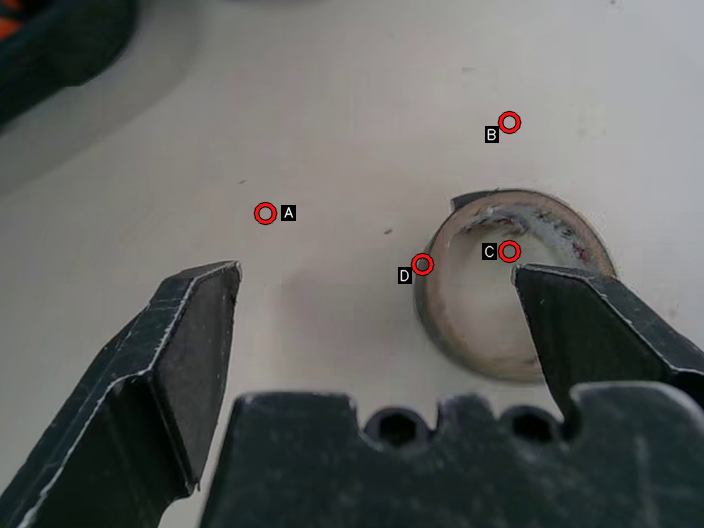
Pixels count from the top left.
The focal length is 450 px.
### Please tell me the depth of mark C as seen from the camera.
5.1 inches.

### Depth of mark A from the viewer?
5.2 inches.

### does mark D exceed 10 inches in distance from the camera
No.

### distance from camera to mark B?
5.5 inches.

